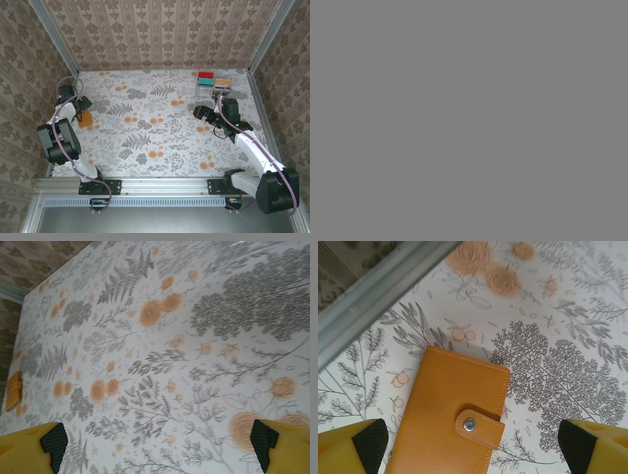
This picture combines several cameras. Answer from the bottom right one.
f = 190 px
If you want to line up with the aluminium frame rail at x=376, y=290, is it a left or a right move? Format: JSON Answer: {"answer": "left"}
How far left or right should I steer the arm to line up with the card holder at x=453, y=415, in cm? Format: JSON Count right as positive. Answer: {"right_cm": -1.8}
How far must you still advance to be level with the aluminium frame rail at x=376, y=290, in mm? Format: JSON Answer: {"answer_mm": 100}
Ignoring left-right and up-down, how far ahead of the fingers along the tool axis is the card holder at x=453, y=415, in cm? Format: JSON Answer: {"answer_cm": 4.4}
